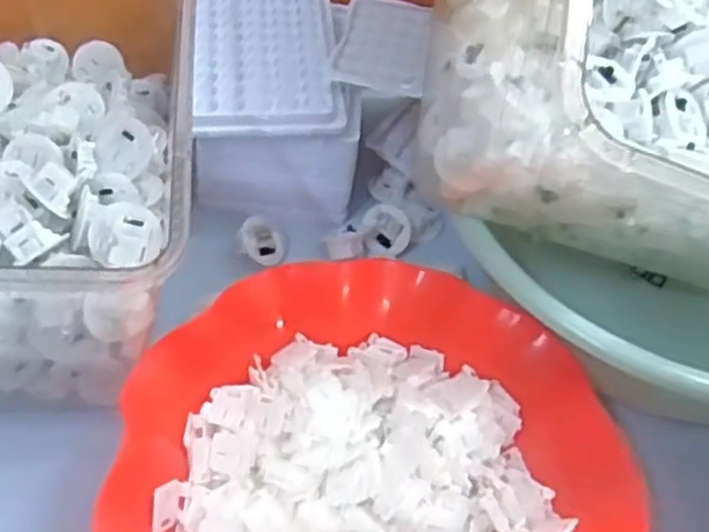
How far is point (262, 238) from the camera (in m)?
0.485
